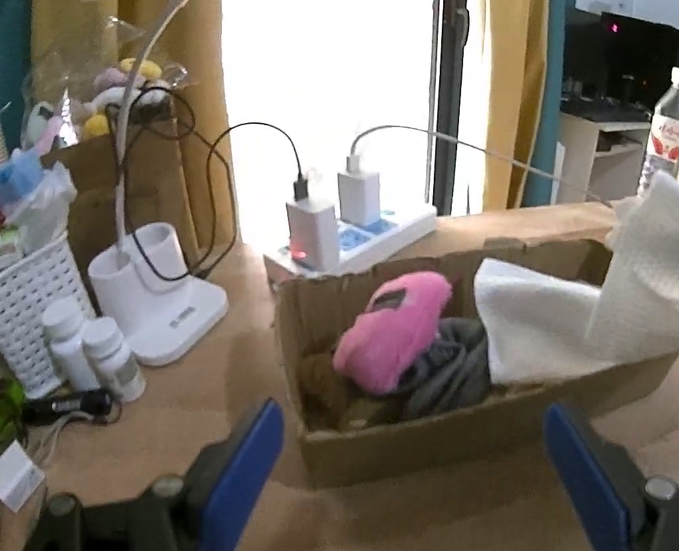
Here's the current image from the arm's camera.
[INFO] the spot at [247, 455] camera depth: 9 centimetres
[INFO] depth reading for the spot at [323, 162]: 201 centimetres
[INFO] the spot at [100, 245] depth (from camera): 34 centimetres
[INFO] the spot at [182, 50] to the spot at [100, 245] dist: 24 centimetres
[INFO] the spot at [182, 50] depth from viewpoint: 40 centimetres
[INFO] camera range to the spot at [662, 80]: 119 centimetres
[INFO] camera-to-spot at [362, 110] distance: 173 centimetres
[INFO] the spot at [346, 307] distance to camera: 28 centimetres
